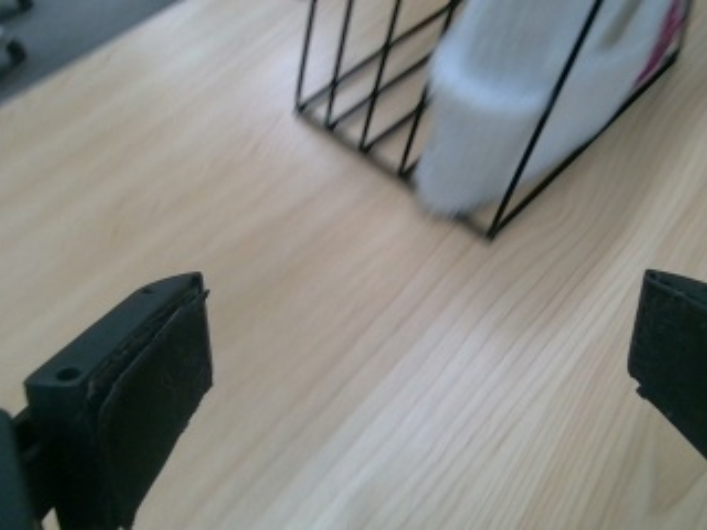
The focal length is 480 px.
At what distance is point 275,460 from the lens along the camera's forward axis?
0.639 feet

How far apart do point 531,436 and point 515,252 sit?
0.088 metres

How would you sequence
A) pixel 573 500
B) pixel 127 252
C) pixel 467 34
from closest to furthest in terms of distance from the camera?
pixel 573 500 < pixel 467 34 < pixel 127 252

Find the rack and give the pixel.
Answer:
(515, 188)

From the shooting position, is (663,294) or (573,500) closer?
(663,294)

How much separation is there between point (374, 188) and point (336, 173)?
2.6cm

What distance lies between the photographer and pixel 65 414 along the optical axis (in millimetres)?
58

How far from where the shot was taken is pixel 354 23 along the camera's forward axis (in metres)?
0.361

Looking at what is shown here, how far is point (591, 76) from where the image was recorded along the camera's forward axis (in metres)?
0.216

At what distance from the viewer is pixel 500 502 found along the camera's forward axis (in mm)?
176

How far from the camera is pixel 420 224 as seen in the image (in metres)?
0.250

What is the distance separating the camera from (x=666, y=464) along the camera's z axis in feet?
0.574

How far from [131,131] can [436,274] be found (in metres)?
0.231

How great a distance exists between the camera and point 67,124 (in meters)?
0.337

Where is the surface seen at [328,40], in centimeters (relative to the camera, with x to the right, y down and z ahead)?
(-1.8, -16.5, 35.2)

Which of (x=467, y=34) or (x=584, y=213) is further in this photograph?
(x=584, y=213)

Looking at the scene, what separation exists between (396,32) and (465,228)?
18.4 cm

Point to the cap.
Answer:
(515, 100)

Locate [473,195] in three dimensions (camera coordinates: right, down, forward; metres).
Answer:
(0.061, -0.035, 0.241)
